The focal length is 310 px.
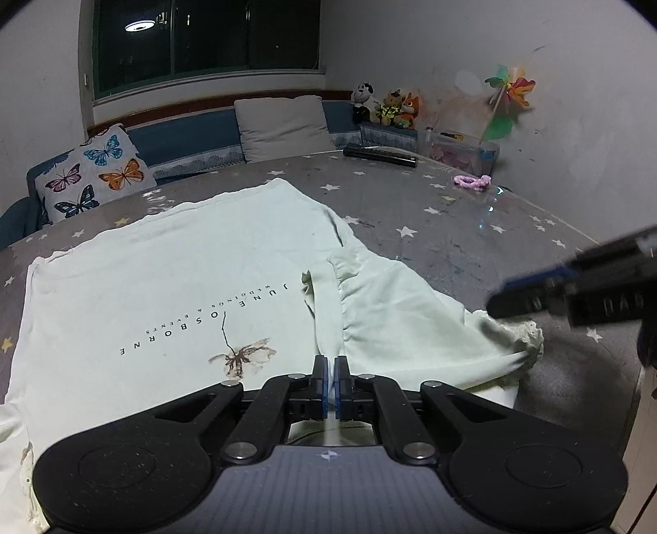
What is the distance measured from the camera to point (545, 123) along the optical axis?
1066 millimetres

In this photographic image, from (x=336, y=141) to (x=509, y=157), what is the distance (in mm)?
1173

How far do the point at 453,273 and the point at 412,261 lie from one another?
42 mm

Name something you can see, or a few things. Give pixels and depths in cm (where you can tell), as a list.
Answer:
- butterfly pillow (93, 173): 108.0 cm
- black remote (380, 155): 59.2 cm
- pink hair tie (472, 181)
- grey pillow (283, 127): 165.3 cm
- pale green T-shirt (173, 271): 26.4 cm

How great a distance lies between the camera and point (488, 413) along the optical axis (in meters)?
0.073

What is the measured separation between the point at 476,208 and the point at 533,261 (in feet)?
0.477

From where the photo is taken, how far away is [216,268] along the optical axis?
26.9 centimetres

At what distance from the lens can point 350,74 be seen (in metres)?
2.104

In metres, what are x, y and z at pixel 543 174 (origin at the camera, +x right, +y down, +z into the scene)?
(1.094, -0.584, 1.203)

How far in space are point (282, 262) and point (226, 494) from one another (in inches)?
9.66

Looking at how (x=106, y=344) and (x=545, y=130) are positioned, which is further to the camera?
(x=545, y=130)

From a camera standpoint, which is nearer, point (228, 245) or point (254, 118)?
point (228, 245)

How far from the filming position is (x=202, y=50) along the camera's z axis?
178.5 centimetres

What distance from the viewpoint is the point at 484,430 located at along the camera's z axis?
0.062m

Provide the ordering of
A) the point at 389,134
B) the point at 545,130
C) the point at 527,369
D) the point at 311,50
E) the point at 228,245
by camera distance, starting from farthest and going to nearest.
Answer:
1. the point at 311,50
2. the point at 389,134
3. the point at 545,130
4. the point at 228,245
5. the point at 527,369

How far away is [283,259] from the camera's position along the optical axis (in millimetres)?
284

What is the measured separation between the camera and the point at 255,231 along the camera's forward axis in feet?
1.074

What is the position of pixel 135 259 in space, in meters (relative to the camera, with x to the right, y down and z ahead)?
(-0.211, -0.031, 0.280)
